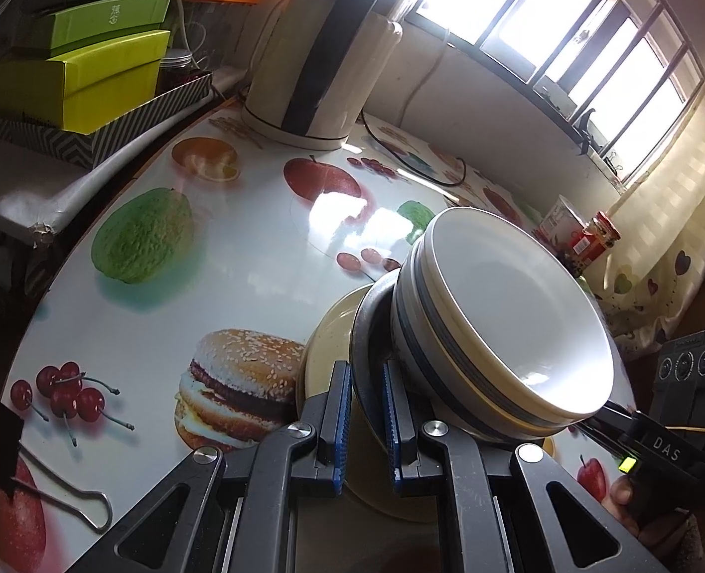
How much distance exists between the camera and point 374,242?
267 mm

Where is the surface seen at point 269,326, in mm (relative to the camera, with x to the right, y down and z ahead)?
(-50, 24, 178)

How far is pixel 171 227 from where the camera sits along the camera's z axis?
185mm

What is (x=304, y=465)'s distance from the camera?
0.067m

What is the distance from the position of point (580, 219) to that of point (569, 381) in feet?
1.752

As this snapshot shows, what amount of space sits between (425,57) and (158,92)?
0.447m

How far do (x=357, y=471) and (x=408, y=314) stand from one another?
76 millimetres

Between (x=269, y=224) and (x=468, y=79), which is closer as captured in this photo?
(x=269, y=224)

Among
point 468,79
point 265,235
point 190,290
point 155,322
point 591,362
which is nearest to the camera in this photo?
point 591,362

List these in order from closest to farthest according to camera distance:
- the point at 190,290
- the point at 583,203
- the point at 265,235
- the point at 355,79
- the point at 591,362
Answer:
the point at 591,362, the point at 190,290, the point at 265,235, the point at 355,79, the point at 583,203

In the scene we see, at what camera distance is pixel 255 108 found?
0.962 feet

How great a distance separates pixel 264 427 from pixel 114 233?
0.161 metres

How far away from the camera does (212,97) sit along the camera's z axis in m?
0.351

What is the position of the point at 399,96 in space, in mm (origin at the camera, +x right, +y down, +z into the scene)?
(85, -362, 496)

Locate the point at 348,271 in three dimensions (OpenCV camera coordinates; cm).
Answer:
(-0.3, -1.2, 23.3)

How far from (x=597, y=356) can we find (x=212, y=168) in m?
0.304

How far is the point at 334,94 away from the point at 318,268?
0.648 ft

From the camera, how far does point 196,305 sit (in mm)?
164

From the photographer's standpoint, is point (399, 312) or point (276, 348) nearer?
point (399, 312)

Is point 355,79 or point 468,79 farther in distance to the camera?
point 468,79

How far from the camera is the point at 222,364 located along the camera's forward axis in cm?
15.2

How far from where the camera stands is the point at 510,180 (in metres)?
0.600

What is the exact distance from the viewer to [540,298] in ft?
0.465
